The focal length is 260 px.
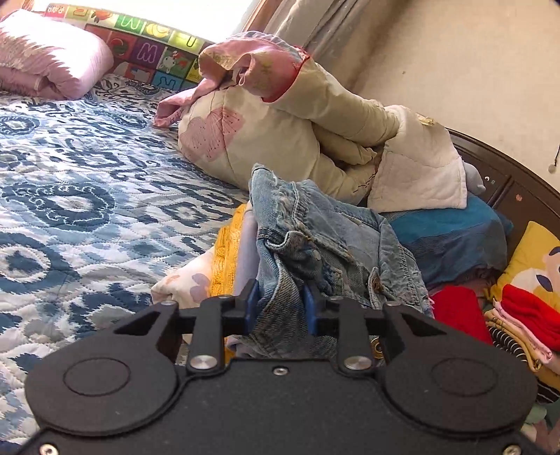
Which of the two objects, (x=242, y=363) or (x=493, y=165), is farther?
(x=493, y=165)

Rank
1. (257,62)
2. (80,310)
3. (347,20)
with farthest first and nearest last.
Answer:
(347,20)
(257,62)
(80,310)

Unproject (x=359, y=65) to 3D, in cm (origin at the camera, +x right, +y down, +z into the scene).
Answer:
(52.1, -106.5, 144.4)

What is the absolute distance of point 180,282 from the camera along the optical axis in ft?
0.839

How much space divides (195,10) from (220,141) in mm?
1132

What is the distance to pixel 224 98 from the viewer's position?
58.8cm

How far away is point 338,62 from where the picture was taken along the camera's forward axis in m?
1.380

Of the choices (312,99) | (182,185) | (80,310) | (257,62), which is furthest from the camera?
(182,185)

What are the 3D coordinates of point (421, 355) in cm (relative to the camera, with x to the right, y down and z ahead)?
(3.8, 3.5, 5.7)

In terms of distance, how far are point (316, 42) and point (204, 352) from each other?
157.6 cm

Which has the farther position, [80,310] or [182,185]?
[182,185]

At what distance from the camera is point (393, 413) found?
4.2 centimetres

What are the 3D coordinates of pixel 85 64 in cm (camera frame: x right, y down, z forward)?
(-72.5, -59.8, 61.7)

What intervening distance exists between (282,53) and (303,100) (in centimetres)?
12.4

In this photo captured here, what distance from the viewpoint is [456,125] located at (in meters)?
0.907

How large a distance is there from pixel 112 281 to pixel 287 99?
421 millimetres

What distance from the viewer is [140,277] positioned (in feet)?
0.934

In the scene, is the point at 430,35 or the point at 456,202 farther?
the point at 430,35

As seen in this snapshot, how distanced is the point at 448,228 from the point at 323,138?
38.5 cm

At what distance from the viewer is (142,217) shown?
0.385 m

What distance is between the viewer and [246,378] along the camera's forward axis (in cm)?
5.5

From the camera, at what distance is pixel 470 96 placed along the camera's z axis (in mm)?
845

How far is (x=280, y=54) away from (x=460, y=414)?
0.579 metres
